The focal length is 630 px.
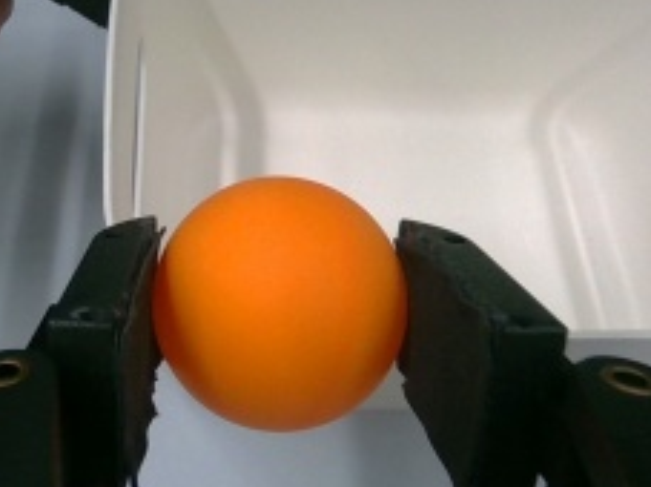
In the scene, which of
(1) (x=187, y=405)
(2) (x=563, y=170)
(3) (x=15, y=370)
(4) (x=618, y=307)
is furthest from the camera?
(2) (x=563, y=170)

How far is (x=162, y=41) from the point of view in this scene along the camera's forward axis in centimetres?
25.4

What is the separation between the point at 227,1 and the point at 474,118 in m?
0.16

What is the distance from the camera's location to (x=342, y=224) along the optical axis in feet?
0.30

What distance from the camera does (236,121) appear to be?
34.2cm

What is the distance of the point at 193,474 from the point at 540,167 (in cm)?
24.7

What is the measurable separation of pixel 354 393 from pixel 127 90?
5.41 inches

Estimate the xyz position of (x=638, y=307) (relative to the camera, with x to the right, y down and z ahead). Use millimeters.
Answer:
(151, 31, 339)

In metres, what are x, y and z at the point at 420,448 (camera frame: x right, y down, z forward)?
(0.041, 0.093, 0.297)

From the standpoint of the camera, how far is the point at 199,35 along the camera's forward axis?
28.9 cm

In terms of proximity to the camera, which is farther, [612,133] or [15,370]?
[612,133]

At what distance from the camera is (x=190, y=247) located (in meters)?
0.09

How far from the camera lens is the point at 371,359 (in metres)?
0.09

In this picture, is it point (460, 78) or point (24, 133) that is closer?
point (24, 133)

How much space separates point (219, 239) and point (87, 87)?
29.3cm

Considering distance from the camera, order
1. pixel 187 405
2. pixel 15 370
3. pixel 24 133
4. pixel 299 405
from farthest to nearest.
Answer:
1. pixel 24 133
2. pixel 187 405
3. pixel 299 405
4. pixel 15 370

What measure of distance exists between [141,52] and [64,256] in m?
0.12

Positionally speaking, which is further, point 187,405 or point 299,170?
point 299,170

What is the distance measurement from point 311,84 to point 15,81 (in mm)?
169

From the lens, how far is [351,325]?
86 mm

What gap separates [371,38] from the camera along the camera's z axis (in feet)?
1.04

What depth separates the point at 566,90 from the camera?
0.36 m

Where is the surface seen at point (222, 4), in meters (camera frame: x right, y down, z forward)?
(-0.047, -0.110, 0.279)
